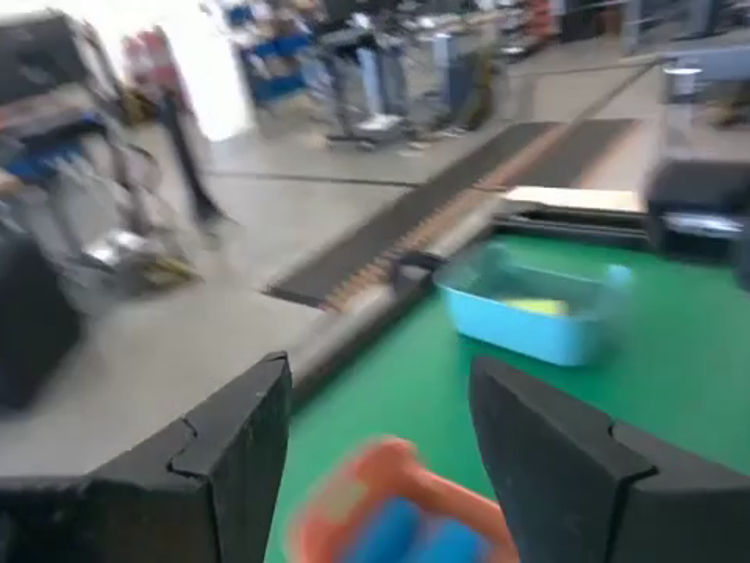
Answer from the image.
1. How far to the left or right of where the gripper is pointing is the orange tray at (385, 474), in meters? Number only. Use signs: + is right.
0.022
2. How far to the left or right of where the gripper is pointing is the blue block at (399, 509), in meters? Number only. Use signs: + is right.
0.029
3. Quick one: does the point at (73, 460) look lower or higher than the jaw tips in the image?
lower
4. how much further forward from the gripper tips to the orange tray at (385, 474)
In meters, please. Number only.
0.177
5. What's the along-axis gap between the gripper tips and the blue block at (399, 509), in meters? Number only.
0.156
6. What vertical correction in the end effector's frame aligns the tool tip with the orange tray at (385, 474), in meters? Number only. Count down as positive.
0.177
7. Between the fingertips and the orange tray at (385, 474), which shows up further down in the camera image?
the orange tray at (385, 474)
